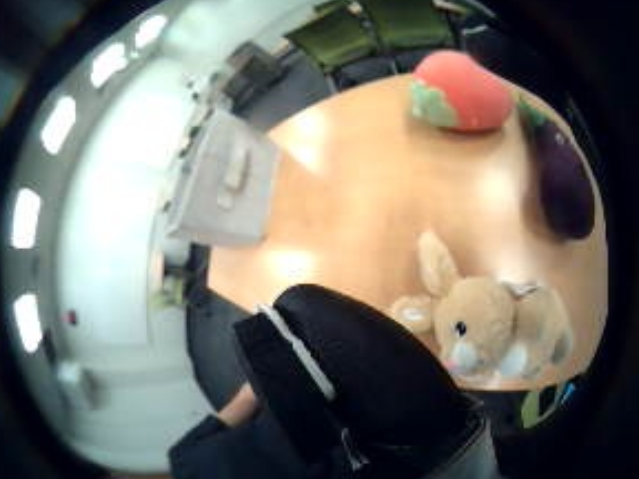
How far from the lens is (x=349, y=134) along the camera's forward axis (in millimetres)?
253

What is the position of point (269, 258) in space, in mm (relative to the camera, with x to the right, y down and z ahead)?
(-93, 36, 313)

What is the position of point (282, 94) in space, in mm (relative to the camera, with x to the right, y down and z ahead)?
(-398, -1971, 1836)

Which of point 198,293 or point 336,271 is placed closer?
point 336,271

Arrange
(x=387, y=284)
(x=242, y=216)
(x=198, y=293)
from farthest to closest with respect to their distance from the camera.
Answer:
(x=198, y=293)
(x=242, y=216)
(x=387, y=284)

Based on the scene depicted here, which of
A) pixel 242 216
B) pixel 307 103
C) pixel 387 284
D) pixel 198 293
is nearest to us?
pixel 387 284

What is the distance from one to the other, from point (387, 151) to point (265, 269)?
28.3 centimetres

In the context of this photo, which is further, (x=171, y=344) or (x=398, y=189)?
(x=171, y=344)

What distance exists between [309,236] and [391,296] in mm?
145

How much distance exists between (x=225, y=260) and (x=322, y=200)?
316mm

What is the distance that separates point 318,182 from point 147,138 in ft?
11.84

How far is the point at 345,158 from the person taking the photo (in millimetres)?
252

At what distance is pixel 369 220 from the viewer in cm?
22.1

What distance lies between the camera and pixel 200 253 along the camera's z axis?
7.507 ft

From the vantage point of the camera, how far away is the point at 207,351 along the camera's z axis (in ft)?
6.11

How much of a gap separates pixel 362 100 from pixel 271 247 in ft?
1.02

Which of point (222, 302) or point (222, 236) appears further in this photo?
point (222, 302)

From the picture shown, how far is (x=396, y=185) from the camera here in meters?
0.21

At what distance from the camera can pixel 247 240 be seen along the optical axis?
1.004ft

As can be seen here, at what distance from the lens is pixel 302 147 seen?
0.31m

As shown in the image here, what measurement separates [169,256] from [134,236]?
712 millimetres

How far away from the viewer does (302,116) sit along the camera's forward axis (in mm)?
322

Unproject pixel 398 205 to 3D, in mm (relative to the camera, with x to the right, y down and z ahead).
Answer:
(97, -41, 203)
